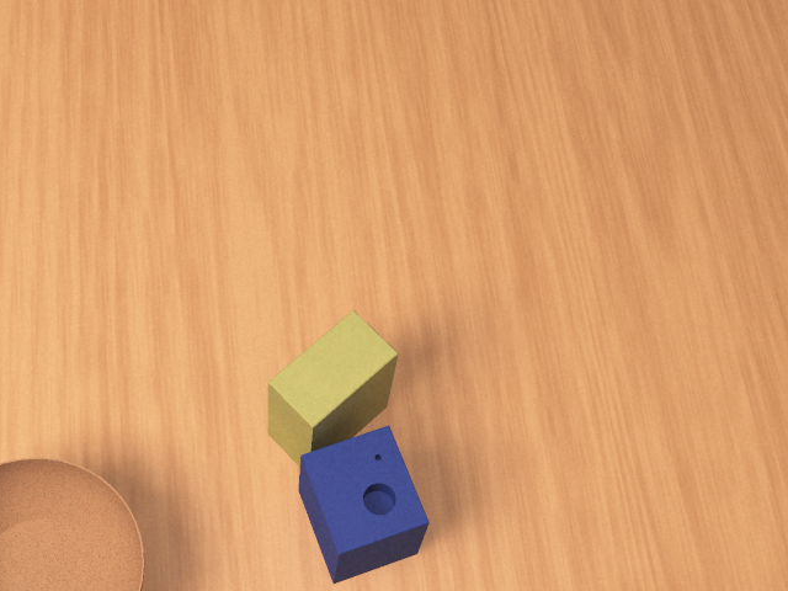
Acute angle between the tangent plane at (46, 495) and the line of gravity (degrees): 35
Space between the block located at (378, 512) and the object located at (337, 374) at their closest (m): 0.007
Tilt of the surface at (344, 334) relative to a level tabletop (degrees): 0
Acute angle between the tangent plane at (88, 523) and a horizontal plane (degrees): 46
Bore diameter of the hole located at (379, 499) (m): 0.022
